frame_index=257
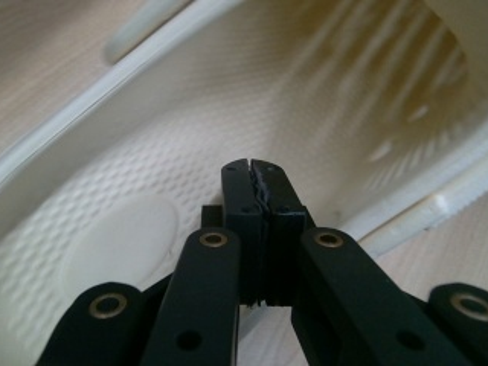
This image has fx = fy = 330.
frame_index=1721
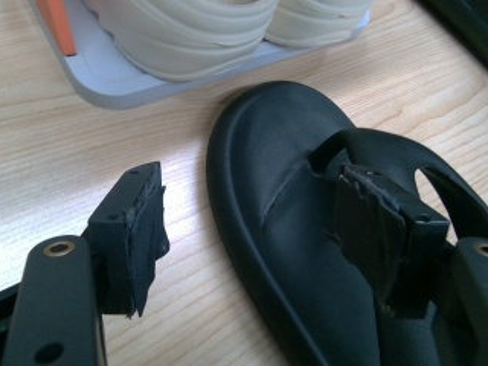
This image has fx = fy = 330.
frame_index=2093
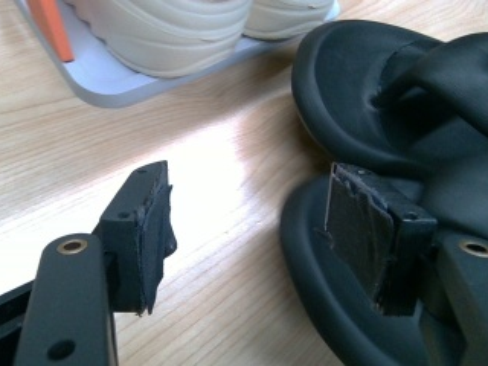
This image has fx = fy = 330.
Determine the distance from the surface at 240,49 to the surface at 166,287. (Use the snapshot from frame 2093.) Estimated: 16.6 centimetres.
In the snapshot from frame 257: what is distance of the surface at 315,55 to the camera Roughly 17.5 centimetres from the viewpoint.
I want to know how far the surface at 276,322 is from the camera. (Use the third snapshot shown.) Roughly 17.0 centimetres from the viewpoint.
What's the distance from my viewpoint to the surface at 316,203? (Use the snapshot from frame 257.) 15.7 centimetres.
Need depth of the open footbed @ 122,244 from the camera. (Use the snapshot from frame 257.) I'd estimate 11.5 centimetres.
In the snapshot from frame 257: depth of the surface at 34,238 The surface at 34,238 sits about 10.3 centimetres away.
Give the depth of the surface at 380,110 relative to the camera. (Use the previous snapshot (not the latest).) Around 25.7 centimetres.
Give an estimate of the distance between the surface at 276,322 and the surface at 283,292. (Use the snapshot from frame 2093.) Somewhere around 1.6 centimetres.
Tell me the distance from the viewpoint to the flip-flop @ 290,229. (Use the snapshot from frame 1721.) Maybe 16.7 centimetres.
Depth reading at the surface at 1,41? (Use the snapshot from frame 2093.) The camera is 18.1 centimetres from the surface at 1,41.
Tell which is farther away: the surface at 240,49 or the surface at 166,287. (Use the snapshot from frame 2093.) That would be the surface at 240,49.
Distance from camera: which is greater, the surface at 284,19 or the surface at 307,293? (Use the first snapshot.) I think the surface at 284,19.
